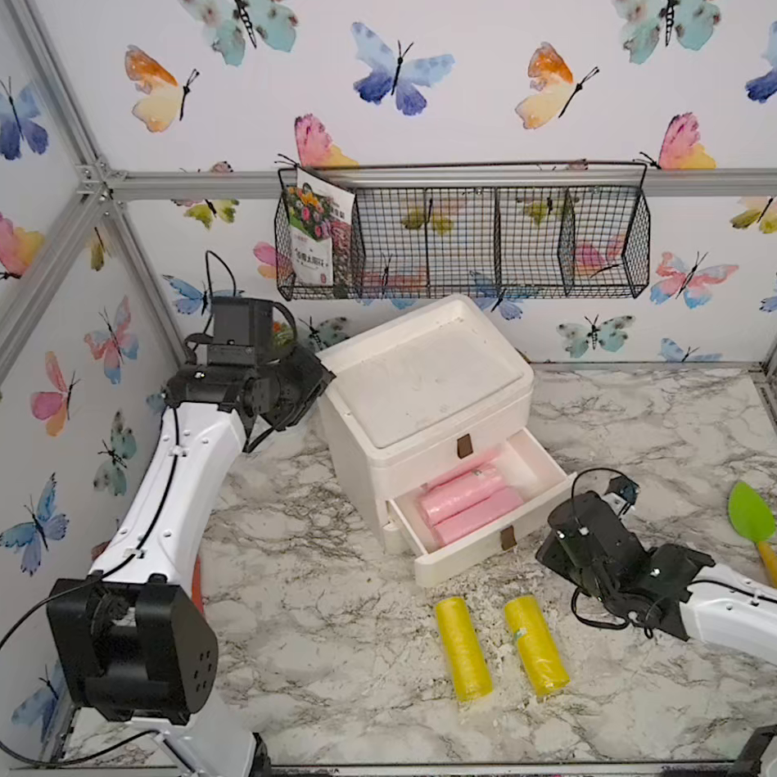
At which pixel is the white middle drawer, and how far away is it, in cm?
(449, 520), 88.0 cm
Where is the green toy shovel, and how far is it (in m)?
(750, 513), 1.016 m
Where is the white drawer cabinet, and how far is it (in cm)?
(426, 411), 85.0 cm
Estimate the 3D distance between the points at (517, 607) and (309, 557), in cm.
33.5
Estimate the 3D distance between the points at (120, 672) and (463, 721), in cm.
48.9
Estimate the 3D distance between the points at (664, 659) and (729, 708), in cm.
9.8
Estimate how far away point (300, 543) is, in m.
0.989
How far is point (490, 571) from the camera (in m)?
0.956
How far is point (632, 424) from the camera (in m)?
1.144
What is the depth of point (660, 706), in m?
0.831
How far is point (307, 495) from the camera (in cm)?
104.4
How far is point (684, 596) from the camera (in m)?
0.567
